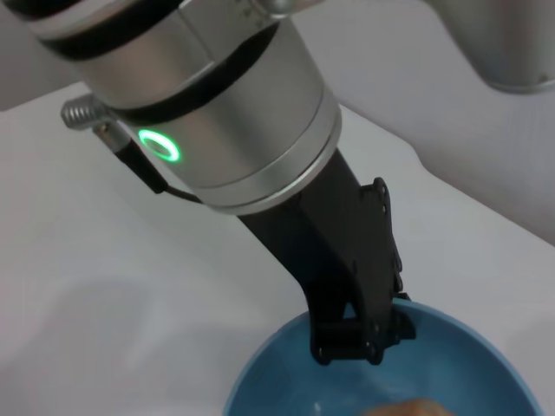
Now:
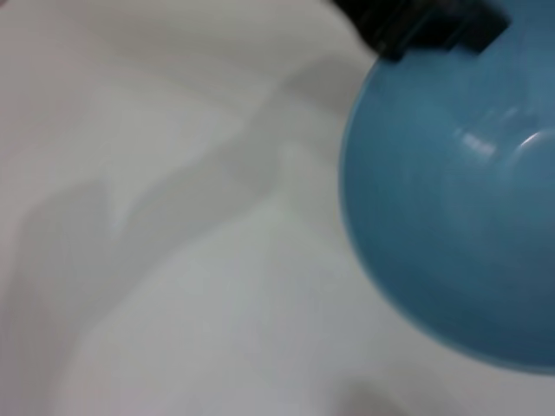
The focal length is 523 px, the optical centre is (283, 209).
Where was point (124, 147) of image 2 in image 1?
[114, 267]
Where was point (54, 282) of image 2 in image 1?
[22, 371]
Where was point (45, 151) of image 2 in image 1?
[40, 249]
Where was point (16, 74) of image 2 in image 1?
[28, 173]
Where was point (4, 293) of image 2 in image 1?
out of view
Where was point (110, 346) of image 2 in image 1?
out of view
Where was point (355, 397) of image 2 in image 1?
out of view
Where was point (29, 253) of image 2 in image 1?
[4, 338]
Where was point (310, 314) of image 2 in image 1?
out of view
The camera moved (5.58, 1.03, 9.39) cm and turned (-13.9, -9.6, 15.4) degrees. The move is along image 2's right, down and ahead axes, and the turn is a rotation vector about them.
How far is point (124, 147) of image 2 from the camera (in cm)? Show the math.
Same point in image 1: (114, 267)
Lens distortion: small
Without the rotation = (114, 267) rotated by (13.9, 9.6, -15.4) degrees = (210, 171)
Parallax in x = 210 - 124 = 86 px
Pixels from centre = 210 - 283 = -73 px
Depth = (focal length * move right - pixels from centre * move ahead) / parallax = (523 * 5.58 - (-73) * 9.39) / 86 = (2918.34 - (-685.47)) / 86 = 3603.81 / 86 = 41.9 cm
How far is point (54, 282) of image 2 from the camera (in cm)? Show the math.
Same point in image 1: (22, 371)
Lens distortion: small
Without the rotation = (22, 371) rotated by (13.9, 9.6, -15.4) degrees = (164, 280)
Parallax in x = 164 - 54 = 110 px
Pixels from centre = 164 - 283 = -119 px
Depth = (focal length * move right - pixels from centre * move ahead) / parallax = (523 * 5.58 - (-119) * 9.39) / 110 = (2918.34 - (-1117.41)) / 110 = 4035.75 / 110 = 36.7 cm
